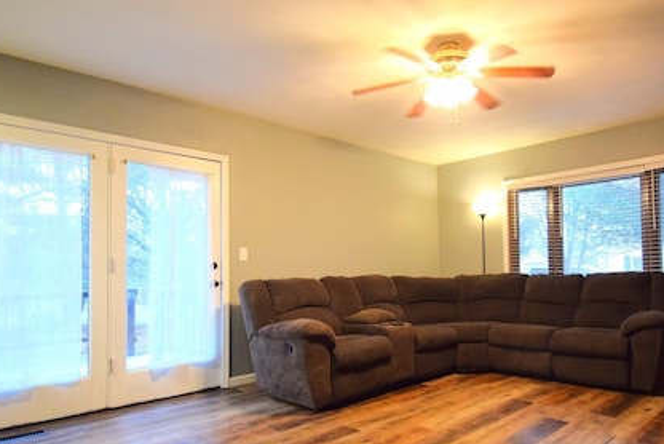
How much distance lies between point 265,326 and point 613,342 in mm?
2810

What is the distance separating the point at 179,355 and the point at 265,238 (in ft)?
4.21

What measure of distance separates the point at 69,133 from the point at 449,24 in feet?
8.87

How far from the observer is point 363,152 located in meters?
5.28

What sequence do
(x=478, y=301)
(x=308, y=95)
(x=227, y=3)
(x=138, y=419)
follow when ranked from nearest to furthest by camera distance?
(x=227, y=3) < (x=138, y=419) < (x=308, y=95) < (x=478, y=301)

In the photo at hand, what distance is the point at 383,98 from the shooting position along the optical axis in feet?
12.4

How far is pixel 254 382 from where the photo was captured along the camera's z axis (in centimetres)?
402

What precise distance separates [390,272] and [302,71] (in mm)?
2840

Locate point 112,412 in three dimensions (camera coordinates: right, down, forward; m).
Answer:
(-1.58, 1.40, 3.27)

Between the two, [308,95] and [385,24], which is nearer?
[385,24]

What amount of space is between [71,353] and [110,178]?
1304mm

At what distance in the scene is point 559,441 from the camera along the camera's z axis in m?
2.31

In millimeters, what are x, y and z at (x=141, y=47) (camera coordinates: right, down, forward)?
(-1200, -1101, 3084)

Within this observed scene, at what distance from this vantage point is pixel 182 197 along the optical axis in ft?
12.7

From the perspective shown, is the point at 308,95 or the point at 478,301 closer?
the point at 308,95

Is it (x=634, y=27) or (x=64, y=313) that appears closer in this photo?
(x=634, y=27)

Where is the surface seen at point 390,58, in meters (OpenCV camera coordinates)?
(0.41, -1.10, 3.09)

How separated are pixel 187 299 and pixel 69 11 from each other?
6.93 feet

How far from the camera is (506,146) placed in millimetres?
5150

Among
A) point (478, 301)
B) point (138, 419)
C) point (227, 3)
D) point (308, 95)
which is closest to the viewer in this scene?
point (227, 3)

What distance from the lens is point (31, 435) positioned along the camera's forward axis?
2852mm

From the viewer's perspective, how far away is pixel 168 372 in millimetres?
3631

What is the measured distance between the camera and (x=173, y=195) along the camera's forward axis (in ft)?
12.6
